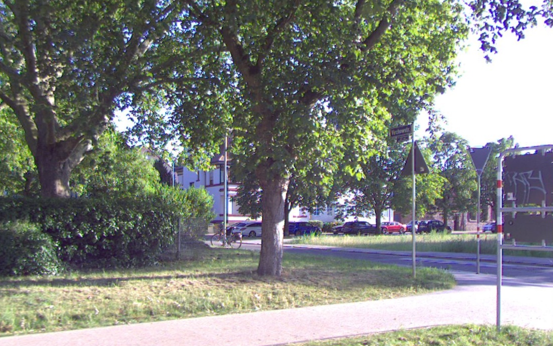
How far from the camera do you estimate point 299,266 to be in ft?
36.4

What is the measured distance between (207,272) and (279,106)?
11.5 ft

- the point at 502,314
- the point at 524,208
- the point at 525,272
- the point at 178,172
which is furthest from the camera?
the point at 178,172

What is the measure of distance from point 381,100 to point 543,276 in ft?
26.0

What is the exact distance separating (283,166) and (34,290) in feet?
14.6

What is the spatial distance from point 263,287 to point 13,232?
15.6ft

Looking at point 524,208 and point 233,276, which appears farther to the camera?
point 233,276

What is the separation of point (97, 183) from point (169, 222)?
920 cm

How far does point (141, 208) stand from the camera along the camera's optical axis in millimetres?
11203

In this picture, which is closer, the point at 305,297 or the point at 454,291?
the point at 305,297

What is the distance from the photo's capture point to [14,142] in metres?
32.3

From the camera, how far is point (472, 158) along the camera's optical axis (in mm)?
14610

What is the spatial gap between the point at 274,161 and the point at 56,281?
413cm

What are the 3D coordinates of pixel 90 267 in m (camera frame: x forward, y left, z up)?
(9.72, 3.85, -1.86)

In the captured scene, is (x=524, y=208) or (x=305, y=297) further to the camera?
(x=305, y=297)

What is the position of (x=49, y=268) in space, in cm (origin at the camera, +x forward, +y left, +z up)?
(900, 440, -176)

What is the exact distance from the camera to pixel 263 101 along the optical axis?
10.2m

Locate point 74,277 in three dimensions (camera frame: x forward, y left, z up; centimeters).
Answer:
(815, 352, -173)

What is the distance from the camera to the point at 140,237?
435 inches

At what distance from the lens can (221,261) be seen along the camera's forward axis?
11.2 m

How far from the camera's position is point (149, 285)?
25.8 feet

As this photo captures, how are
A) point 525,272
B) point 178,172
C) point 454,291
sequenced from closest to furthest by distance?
point 454,291 → point 525,272 → point 178,172

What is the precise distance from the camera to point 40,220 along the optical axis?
383 inches
